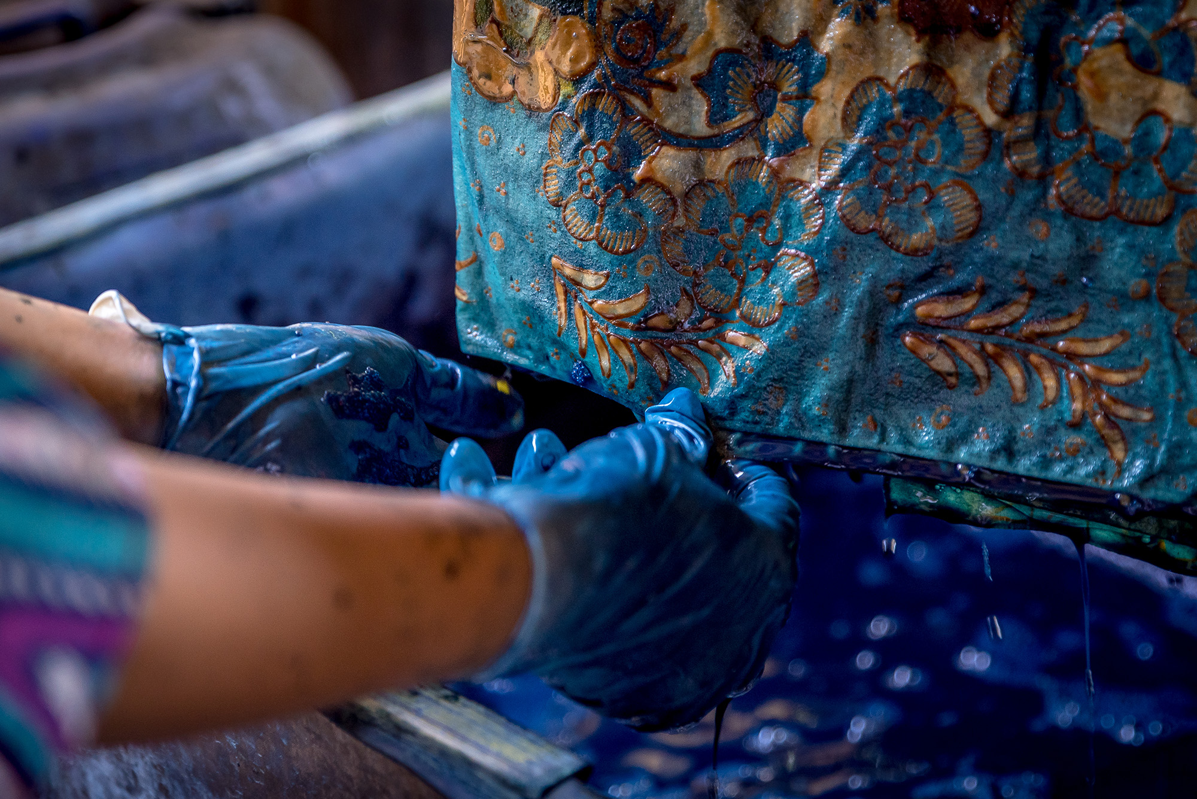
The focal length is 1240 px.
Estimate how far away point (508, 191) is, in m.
0.656
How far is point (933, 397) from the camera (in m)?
0.584
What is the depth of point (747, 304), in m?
0.613
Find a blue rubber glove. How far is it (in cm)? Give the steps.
Position in the image: (322, 400)
Edge pixels: (167, 385), (519, 418)
Apparent span = sqrt((519 - 167)^2 + (418 - 385)^2) = 354 px
Real span: about 17.0 cm
Depth = focal length * real span / apparent span = 1240 * 17.0 / 354 = 59.5 cm
